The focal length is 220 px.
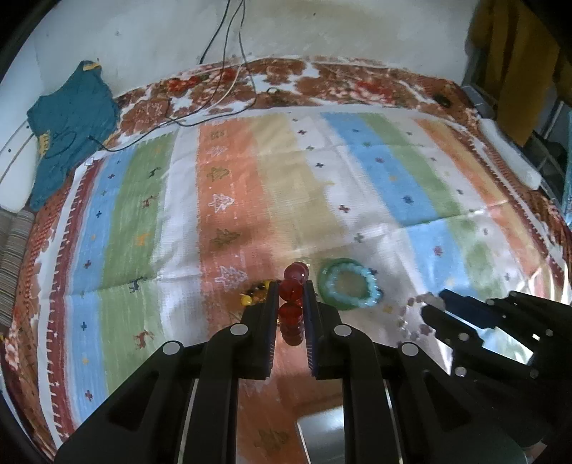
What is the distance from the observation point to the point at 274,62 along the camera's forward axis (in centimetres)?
61.8

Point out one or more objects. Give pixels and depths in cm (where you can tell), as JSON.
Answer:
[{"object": "red bead bracelet", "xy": [291, 291]}, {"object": "striped cloth", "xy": [250, 171], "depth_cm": 38.4}, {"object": "teal garment", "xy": [68, 125]}, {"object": "white bar", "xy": [508, 154]}]

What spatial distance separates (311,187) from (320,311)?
0.299m

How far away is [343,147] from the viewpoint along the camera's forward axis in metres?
0.440

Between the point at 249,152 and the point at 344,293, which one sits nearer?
the point at 344,293

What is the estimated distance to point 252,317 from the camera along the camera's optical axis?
0.089 m

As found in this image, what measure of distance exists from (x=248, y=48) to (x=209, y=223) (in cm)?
73.3

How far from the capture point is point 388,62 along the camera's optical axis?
26.96 inches

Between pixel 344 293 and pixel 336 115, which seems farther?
pixel 336 115

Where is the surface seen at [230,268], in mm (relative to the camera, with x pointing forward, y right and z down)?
(285, -79, 45)

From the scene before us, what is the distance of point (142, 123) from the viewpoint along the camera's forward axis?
1.613 ft

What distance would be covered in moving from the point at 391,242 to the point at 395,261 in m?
0.032

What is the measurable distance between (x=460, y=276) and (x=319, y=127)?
440 mm

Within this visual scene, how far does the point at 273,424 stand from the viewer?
17.8cm

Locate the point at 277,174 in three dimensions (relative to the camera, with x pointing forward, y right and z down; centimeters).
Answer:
(38.5, -2.2, -11.0)

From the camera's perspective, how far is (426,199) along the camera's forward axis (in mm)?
375

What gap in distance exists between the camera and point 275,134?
0.450 metres

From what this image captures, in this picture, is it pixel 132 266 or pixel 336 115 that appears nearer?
pixel 132 266
